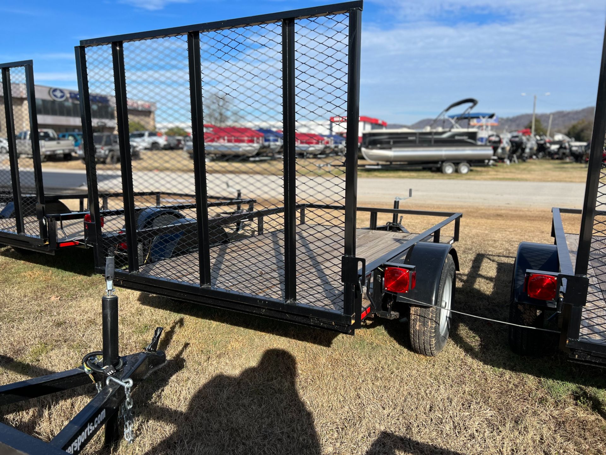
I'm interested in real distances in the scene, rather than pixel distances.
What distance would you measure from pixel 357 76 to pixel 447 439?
2.12 meters

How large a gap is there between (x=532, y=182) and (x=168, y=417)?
19389 millimetres

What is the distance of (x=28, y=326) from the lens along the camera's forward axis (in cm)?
400

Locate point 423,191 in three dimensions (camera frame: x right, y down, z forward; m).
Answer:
(4.12, -1.25, 15.40)

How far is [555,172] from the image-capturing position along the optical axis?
23.8 meters

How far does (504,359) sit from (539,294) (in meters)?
0.97

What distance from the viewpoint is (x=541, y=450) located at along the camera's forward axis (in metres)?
2.54

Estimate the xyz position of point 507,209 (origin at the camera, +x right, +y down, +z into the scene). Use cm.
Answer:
(510, -44, 1125)

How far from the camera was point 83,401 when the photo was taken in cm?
292

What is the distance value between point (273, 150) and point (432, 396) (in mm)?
1996

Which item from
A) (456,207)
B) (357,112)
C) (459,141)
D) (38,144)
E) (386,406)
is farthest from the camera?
(459,141)

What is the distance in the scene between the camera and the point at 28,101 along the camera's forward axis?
4.32 metres

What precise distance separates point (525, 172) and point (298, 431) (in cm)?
2502

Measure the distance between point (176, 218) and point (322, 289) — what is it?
2.57 meters

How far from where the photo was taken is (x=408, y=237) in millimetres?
4902

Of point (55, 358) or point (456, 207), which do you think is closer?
point (55, 358)

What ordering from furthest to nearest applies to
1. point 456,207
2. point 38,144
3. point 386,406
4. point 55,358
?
point 456,207 > point 38,144 > point 55,358 > point 386,406

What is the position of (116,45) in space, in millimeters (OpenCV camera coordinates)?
(-1293, -1265, 3129)

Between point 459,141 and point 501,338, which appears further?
point 459,141

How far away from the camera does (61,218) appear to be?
456 cm

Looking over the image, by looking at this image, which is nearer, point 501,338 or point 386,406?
point 386,406

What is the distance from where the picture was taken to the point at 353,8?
7.67 ft

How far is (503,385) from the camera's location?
3.16 metres
